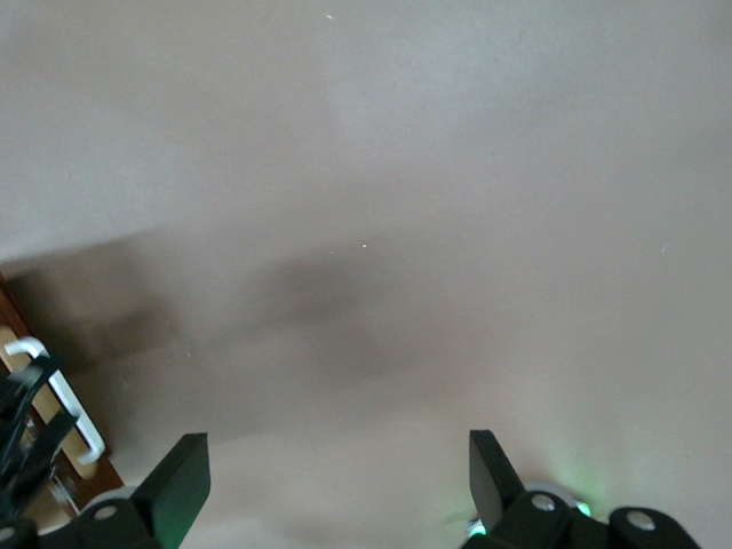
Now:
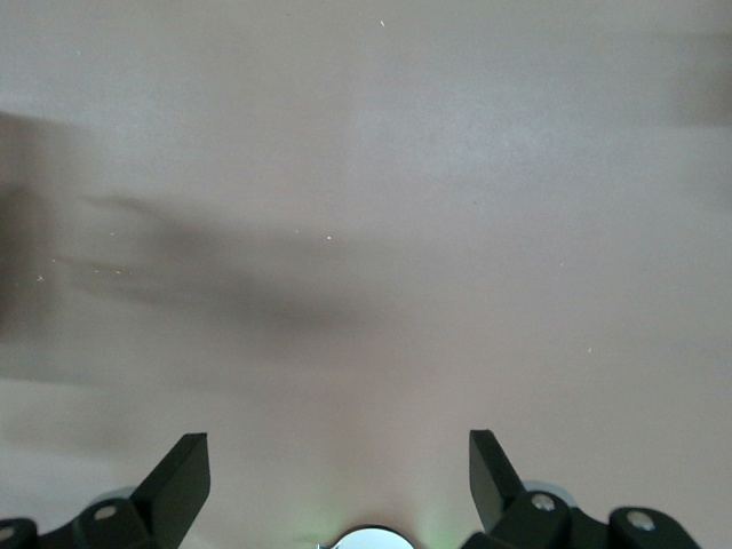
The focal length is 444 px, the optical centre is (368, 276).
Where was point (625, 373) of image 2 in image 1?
[709, 257]
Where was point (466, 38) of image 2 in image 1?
out of view
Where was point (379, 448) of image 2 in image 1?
[489, 417]
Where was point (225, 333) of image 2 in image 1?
[306, 369]
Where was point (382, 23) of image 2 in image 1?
[329, 16]
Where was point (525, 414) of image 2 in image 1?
[620, 334]
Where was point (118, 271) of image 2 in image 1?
[188, 352]
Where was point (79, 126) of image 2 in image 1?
[97, 239]
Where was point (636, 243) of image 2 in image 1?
[676, 123]
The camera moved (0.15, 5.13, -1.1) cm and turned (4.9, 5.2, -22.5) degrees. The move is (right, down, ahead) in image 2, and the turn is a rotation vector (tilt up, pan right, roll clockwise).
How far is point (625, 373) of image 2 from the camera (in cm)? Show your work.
In image 1: (709, 257)
Lens distortion: small
With the camera's turn undone = (709, 257) rotated by (-4.9, -5.2, 22.5) degrees = (629, 412)
Disparity in y = 412 − 373 = 39 px
Pixels from centre = 412 − 276 = 136 px
Depth = (focal length × move down − pixels from centre × move ahead) ÷ disparity = (444 × 5.13 − 136 × (-1.1)) ÷ 39 = (2277.72 − (-149.6)) ÷ 39 = 2427.32 ÷ 39 = 62.2 cm
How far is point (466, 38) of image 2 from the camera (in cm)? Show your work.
In image 1: out of view, so can't triangulate
Depth by eye ≈ 53.5 cm
